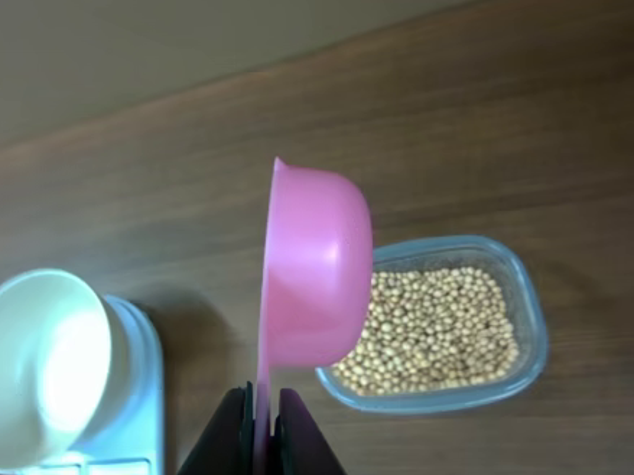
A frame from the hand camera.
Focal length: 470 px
Quick sanity check: the spot at <168, 240> more than 1300 mm out from the camera? (Y/N)
N
Need depth of the spot at <429, 233> from the camera. Reply in plain English.
Depth: 445 mm.
At what distance from the camera does the spot at <129, 293> appear? Reply in plain English.
Maybe 490 mm.
Compute the norm of the vector from the spot at <588, 22> to the spot at <533, 57>. Reply in plain English.
Just about 61 mm.
What depth would a depth sensor at the camera report for the spot at <550, 62>? Reply in plain English.
485 mm from the camera.
Along the viewing direction, how far away is the spot at <533, 57>? Reply in plain English.
The camera is 491 mm from the spot at <533, 57>.
